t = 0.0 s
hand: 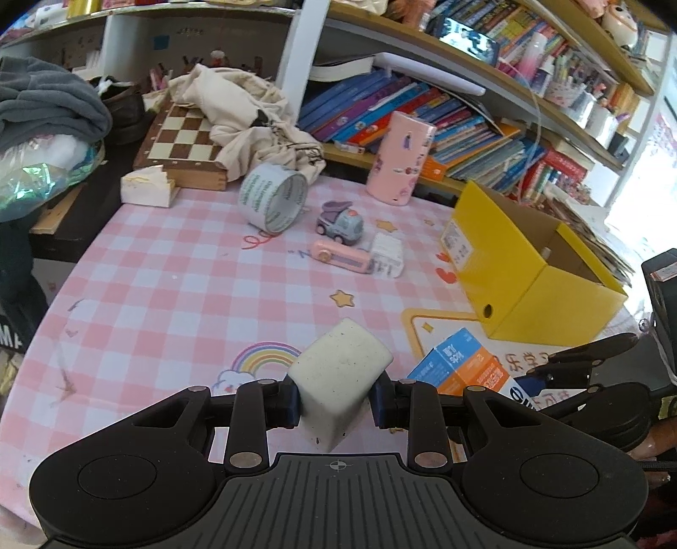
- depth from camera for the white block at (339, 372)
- 11.5 cm.
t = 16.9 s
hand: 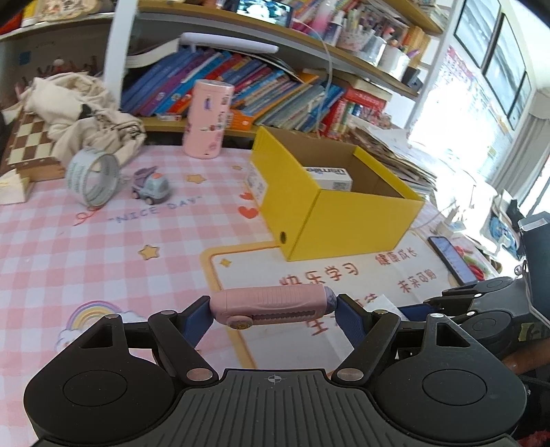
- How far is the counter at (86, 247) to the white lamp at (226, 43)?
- 46.7 cm.
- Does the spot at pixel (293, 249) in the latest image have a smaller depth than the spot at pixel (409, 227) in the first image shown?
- Yes.
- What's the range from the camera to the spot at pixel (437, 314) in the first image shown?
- 35.8 cm.
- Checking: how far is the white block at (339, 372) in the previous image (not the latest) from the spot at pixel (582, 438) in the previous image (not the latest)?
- 8.5 cm.
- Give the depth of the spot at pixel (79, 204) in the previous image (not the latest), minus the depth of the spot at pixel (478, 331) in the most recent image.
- 17.6 cm.
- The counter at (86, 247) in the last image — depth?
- 26.0 cm.
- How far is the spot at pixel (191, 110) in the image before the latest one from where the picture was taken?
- 41.4 cm.
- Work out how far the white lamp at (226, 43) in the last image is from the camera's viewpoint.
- 41.8 cm.
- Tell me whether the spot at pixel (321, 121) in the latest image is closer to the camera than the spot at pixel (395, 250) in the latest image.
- No.
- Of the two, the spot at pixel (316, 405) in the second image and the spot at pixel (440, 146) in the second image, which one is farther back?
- The spot at pixel (440, 146) in the second image.
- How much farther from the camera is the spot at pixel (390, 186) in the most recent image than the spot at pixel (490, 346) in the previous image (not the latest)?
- 11.2 cm.
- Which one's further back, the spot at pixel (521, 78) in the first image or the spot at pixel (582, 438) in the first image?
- The spot at pixel (521, 78) in the first image.
